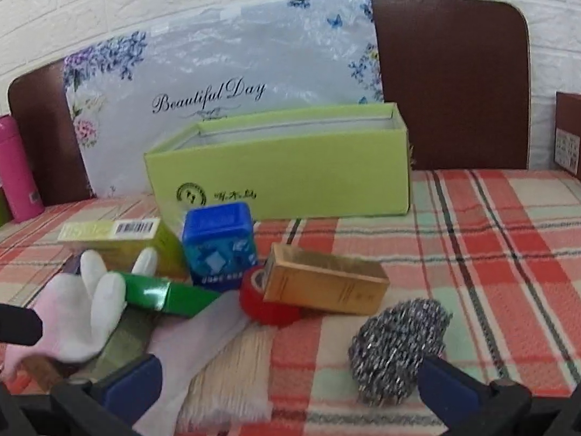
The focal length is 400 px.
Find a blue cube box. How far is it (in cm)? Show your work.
Position in the image: (218, 245)
Edge pixels: (183, 253), (255, 242)
Size in the image = √((255 − 183)² + (253 − 242)²) = 73 px
Real size ≈ 5.4 cm
Depth = focal length × real size ÷ size in the image = 400 × 5.4 ÷ 73 = 29.6 cm
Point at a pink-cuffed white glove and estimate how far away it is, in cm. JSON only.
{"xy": [83, 315], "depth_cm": 25.1}
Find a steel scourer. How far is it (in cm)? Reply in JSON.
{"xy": [395, 342], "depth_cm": 19.7}
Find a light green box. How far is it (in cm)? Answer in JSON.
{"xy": [288, 170], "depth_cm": 38.7}
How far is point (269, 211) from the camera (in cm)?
41.7
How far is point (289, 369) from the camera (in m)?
0.236
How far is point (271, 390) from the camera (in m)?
0.221
